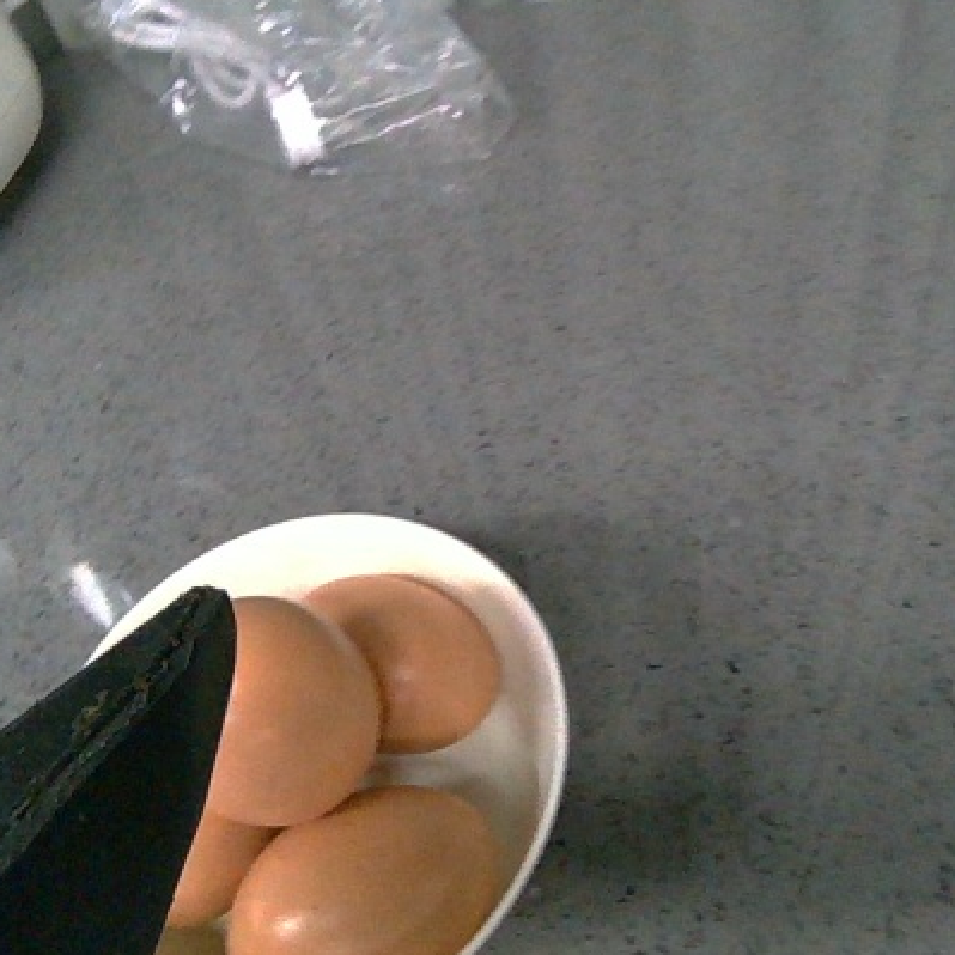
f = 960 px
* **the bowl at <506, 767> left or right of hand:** Left.
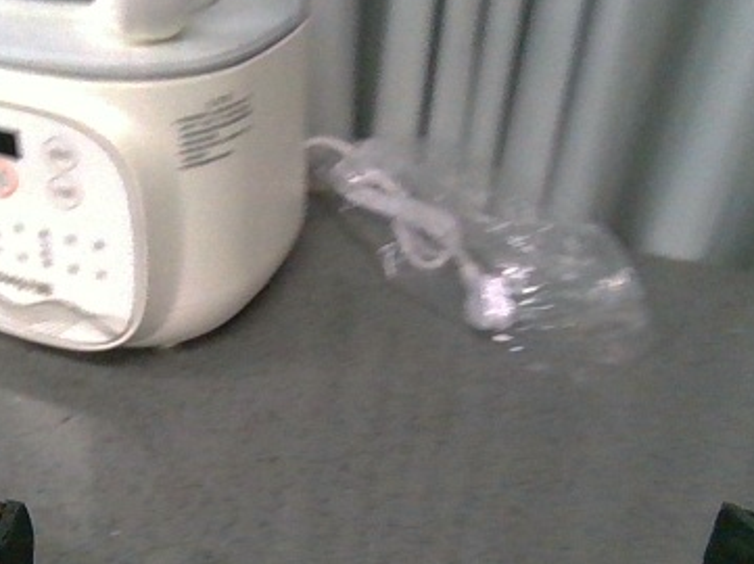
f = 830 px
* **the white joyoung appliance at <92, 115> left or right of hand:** Left.
